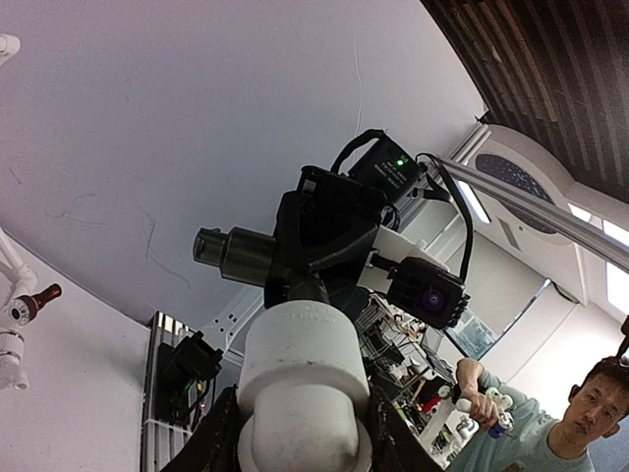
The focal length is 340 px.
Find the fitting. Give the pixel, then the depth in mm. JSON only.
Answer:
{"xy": [305, 364], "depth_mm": 77}

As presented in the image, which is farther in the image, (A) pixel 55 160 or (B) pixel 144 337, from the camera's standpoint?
(B) pixel 144 337

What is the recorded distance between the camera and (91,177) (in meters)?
0.567

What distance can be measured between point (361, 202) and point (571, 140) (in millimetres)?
2507

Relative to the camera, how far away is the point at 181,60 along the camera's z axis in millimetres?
533

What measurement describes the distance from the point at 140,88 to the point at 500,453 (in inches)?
51.64

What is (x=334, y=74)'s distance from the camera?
0.620 m

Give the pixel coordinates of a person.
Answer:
(580, 423)

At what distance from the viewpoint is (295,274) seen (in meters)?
0.165

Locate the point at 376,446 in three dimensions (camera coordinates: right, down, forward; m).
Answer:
(0.018, 0.056, 0.073)

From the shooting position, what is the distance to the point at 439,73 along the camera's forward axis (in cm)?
67.9

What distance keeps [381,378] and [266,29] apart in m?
2.737

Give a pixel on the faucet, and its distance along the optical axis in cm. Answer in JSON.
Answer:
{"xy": [236, 254], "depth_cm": 17.1}

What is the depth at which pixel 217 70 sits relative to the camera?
0.559 metres

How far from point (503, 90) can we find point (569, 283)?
10.202ft

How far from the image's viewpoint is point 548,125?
1.931 metres

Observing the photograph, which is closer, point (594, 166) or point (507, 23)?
point (507, 23)

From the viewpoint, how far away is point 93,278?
0.642 m

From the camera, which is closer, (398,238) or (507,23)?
(398,238)

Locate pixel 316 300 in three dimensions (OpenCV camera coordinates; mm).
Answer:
(5, 29, 138)
